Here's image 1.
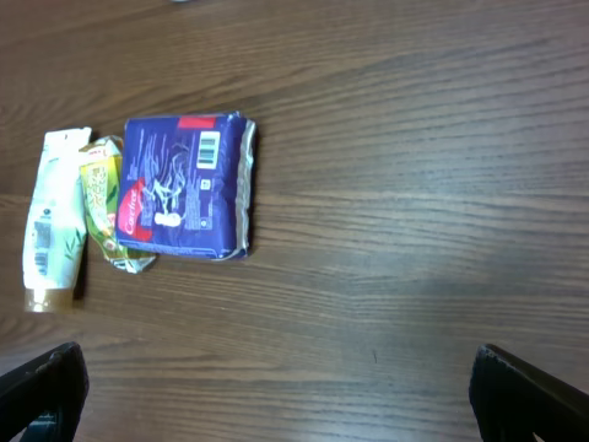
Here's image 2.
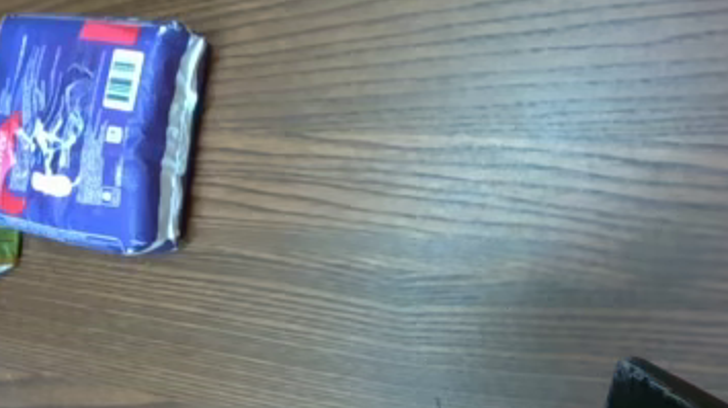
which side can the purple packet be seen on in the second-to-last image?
Left.
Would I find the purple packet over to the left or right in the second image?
Left.
